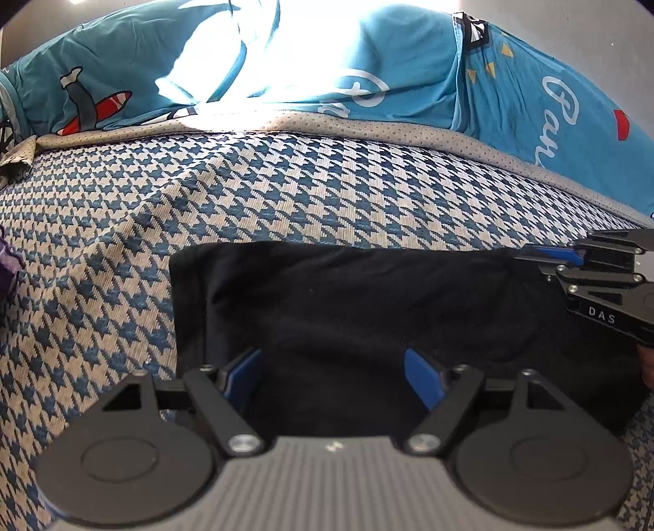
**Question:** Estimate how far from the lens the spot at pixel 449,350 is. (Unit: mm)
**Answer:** Maybe 172 mm.

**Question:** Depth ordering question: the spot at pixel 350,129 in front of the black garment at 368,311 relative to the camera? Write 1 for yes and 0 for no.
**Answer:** 0

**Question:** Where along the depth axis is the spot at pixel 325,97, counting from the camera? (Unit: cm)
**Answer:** The spot at pixel 325,97 sits about 30.2 cm away.

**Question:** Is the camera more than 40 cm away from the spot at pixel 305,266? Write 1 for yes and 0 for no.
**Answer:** 0

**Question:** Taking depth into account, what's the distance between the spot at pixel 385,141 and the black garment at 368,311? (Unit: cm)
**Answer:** It comes to 21.9 cm.

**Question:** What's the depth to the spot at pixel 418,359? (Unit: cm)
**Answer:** Somewhere near 11.8 cm.

